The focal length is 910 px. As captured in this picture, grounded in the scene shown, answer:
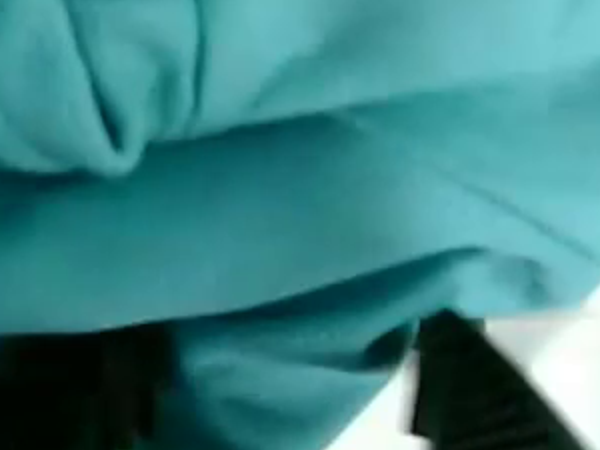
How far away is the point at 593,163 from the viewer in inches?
4.71

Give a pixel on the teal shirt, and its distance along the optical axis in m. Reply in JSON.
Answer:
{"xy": [357, 125], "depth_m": 0.112}

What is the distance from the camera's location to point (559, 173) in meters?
0.12

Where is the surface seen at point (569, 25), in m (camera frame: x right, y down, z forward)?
(0.032, -0.024, 0.113)

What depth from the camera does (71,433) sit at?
102 millimetres

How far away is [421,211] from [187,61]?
1.35 inches

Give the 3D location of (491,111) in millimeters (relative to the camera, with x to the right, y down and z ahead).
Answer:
(23, -14, 117)

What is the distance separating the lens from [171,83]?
102 mm

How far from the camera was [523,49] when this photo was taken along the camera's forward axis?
112 mm

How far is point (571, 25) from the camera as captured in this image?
0.372 ft

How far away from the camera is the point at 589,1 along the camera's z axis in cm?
11.3

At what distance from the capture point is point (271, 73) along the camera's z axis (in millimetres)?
105
